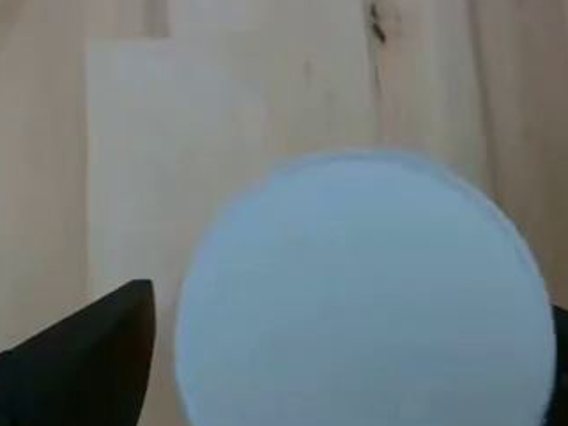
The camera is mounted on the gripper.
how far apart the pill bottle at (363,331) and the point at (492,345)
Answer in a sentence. The distance of the pill bottle at (363,331) from the point at (492,345) is about 1.4 centimeters.
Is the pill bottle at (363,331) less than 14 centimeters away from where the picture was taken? Yes
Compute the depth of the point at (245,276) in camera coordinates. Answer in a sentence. The point at (245,276) has a depth from the camera of 6.3 centimeters.
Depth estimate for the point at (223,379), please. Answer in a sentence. The point at (223,379) has a depth from the camera of 6.2 centimeters.
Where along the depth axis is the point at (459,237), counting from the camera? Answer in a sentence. The depth of the point at (459,237) is 6.5 centimeters.
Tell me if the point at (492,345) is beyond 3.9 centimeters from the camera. Yes
